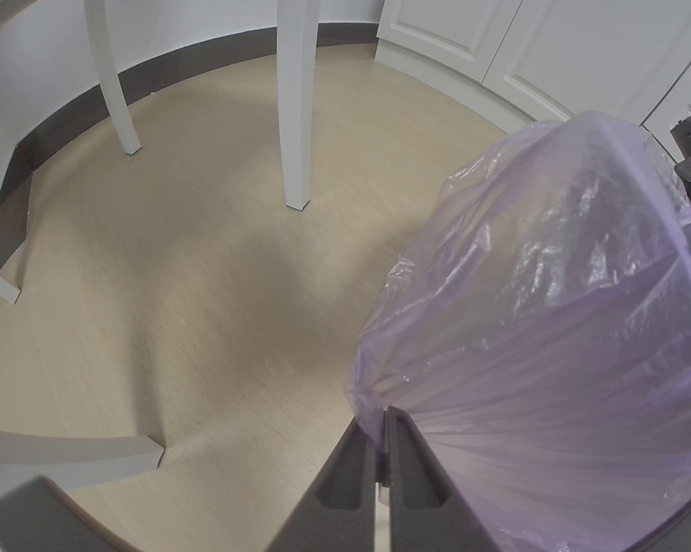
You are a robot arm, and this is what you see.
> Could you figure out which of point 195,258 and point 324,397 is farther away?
point 195,258
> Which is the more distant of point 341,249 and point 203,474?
point 341,249
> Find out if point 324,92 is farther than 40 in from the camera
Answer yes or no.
no
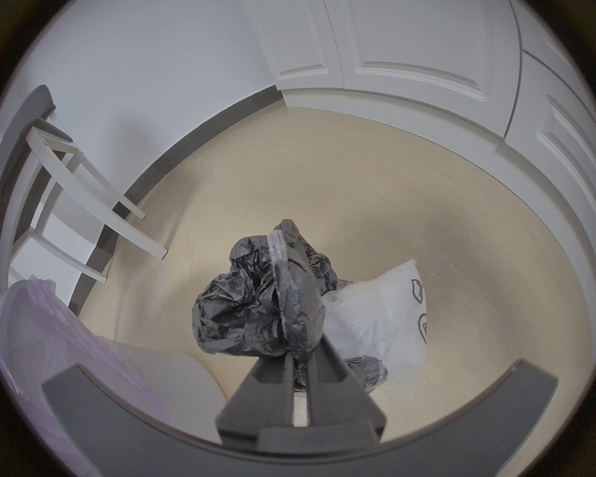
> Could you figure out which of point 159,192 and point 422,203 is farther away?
point 159,192
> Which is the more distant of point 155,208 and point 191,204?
point 155,208
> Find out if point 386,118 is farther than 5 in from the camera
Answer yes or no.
yes
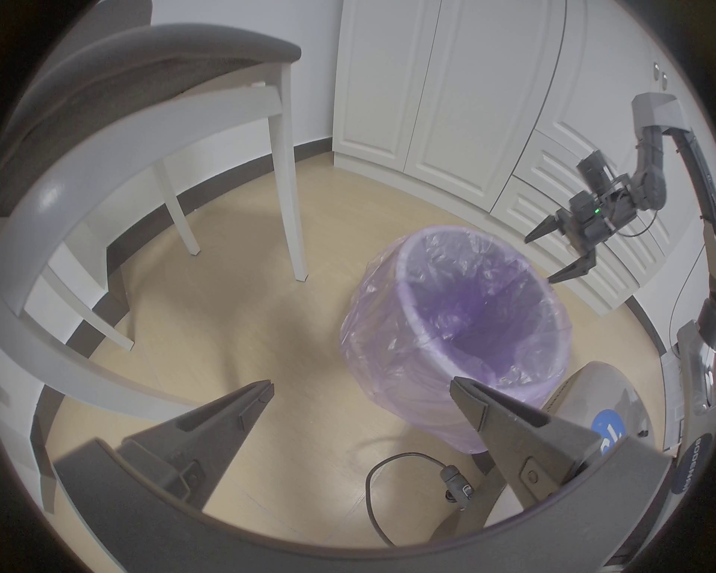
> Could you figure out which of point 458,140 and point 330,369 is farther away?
point 458,140
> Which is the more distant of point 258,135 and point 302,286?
point 258,135
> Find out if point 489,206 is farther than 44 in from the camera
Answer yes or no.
no
